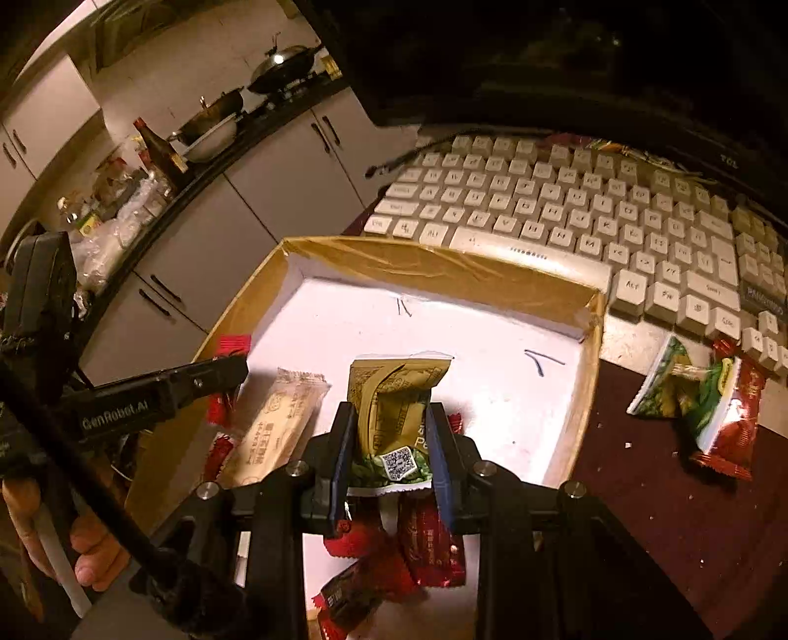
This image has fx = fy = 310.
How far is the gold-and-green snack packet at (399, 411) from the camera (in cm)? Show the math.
True span: about 4.9 cm
Edge pixels: (399, 358), (399, 483)
Span in the image = 483 - 358 = 125 px
Depth = focal length * true span / span in the image = 310 * 4.9 / 125 = 12.2 cm
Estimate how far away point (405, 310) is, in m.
0.19
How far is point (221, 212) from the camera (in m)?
0.73
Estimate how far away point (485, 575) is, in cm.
4.3
